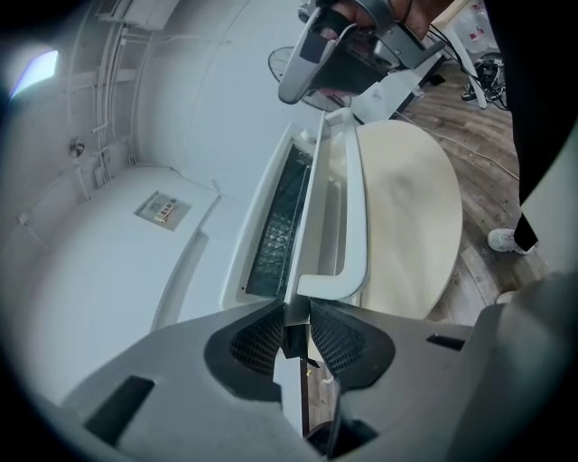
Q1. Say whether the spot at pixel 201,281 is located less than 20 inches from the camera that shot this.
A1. no

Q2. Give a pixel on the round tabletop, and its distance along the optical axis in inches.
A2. 406,226, 10 inches

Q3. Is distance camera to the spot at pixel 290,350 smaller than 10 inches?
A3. no

